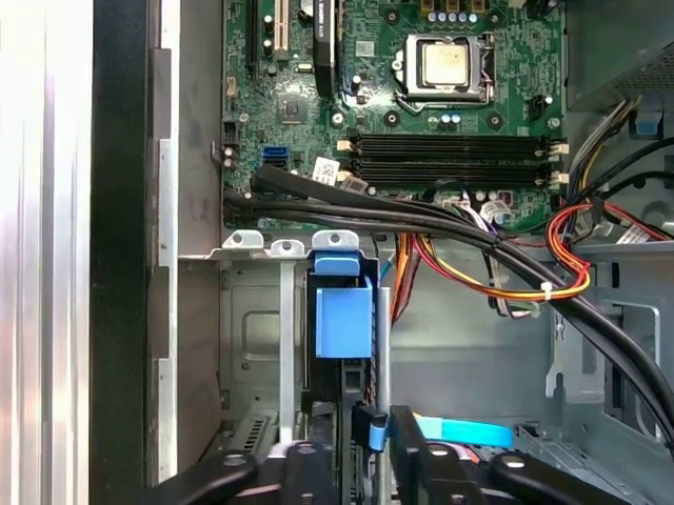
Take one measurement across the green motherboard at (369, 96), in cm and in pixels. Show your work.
Real span: about 24.5 cm
Edges: (223, 96), (561, 96)
Span in the image = 561 - 223 = 338 px
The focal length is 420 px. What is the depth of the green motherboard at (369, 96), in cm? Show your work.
Depth = focal length * real span / span in the image = 420 * 24.5 / 338 = 30.4 cm
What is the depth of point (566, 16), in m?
0.308
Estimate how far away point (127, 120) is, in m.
0.137
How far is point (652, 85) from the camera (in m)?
0.269
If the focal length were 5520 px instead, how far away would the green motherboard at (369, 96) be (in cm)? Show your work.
Depth = focal length * real span / span in the image = 5520 * 24.5 / 338 = 400.1 cm
